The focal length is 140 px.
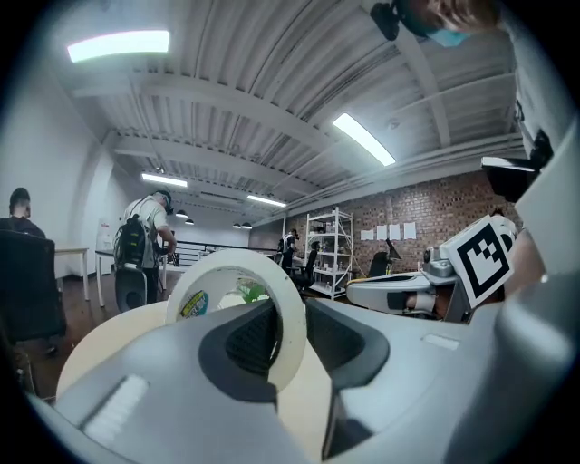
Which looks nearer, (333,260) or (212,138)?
(212,138)

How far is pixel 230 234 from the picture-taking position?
17.272 feet

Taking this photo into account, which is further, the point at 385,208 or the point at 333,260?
the point at 333,260

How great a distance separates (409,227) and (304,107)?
2.626 m

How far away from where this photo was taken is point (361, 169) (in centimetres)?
256.7

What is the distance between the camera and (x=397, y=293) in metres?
0.119

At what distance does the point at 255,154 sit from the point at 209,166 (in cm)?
101.2

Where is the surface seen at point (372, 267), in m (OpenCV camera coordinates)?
(1.473, 0.637, 2.163)

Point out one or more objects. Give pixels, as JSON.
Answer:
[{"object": "roll", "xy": [218, 267]}]

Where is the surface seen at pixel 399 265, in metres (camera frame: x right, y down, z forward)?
(2.034, 0.618, 2.108)

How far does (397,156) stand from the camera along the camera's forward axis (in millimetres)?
2079

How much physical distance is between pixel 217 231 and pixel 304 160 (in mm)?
4130

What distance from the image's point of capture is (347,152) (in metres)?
2.313

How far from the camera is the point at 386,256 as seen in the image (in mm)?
2077

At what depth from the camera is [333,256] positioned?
3397mm

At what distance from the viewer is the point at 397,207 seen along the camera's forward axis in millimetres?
2250

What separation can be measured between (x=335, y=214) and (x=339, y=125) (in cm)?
185.5

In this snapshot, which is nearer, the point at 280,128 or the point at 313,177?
the point at 280,128
